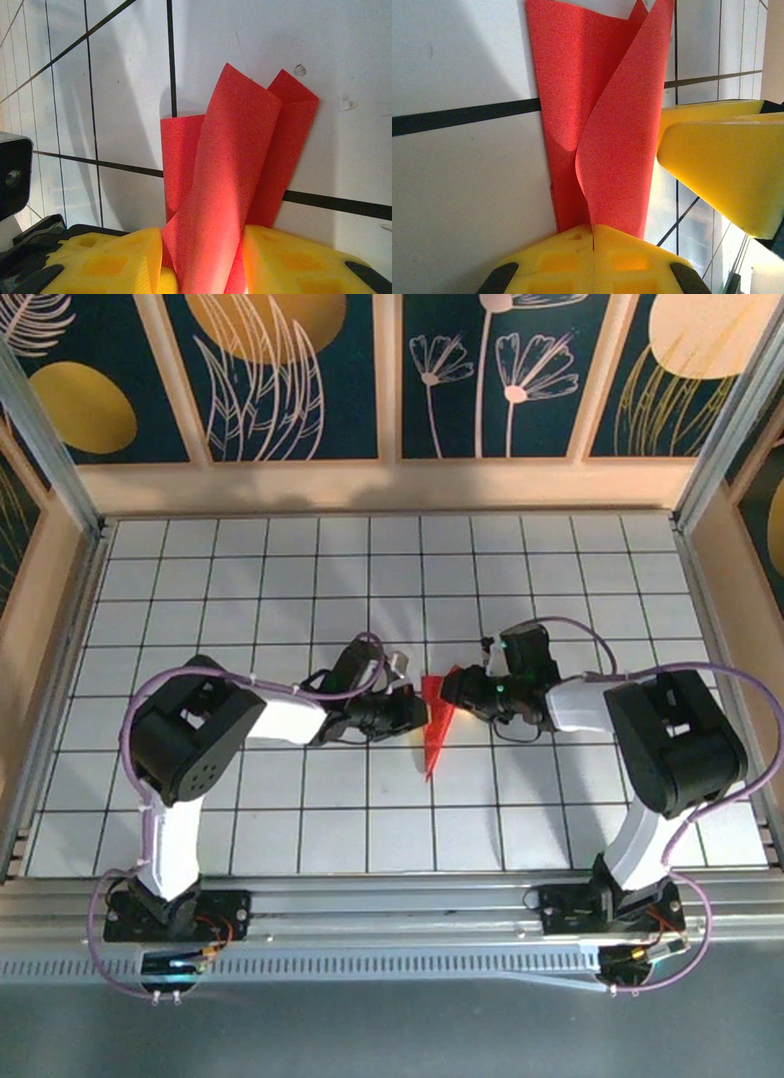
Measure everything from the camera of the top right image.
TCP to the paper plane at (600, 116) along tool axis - 2 cm
